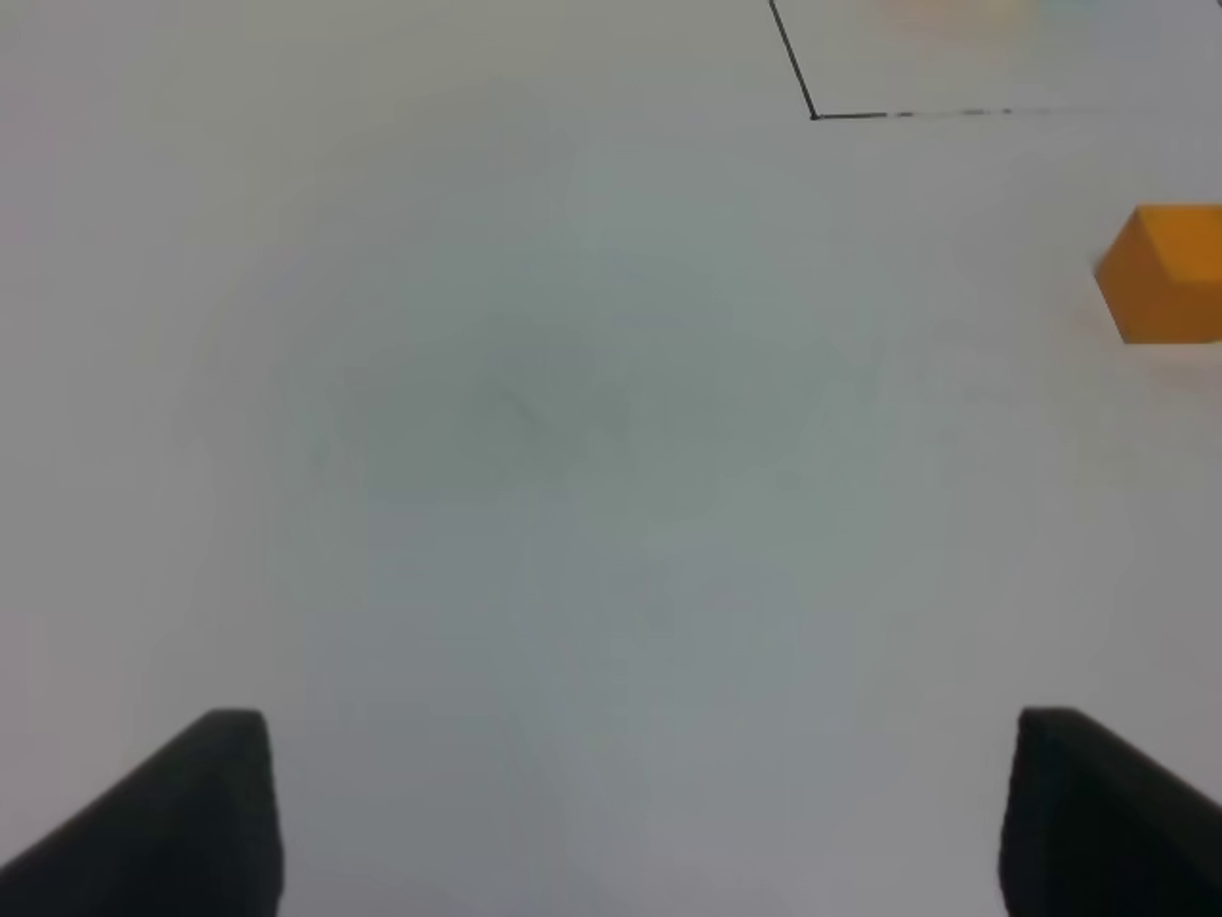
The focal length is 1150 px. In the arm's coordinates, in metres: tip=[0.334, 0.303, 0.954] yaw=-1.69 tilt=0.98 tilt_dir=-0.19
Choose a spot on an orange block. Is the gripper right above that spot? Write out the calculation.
Orange block: at (1163, 274)
Spot straight below the gripper: below the picture
Offset right in the picture ≈ 0.220 m
Offset up in the picture ≈ 0.252 m
Picture right, in the arm's axes = (cos(yaw), sin(yaw)) = (cos(-1.69), sin(-1.69)) = (-0.119, -0.993)
Picture up, in the arm's axes = (-sin(yaw), cos(yaw)) = (0.993, -0.119)
Move = offset right * picture right + offset up * picture up = 0.220 * (-0.119, -0.993) + 0.252 * (0.993, -0.119) = (0.224, -0.248) m
Goal = tip + move = (0.334, 0.303) + (0.224, -0.248) = (0.558, 0.055) m
Distance to move = sqrt(0.224^2 + (-0.248)^2) = 0.334 m
Lined up (within 0.02 m)? 0.334 >= 0.02, so no
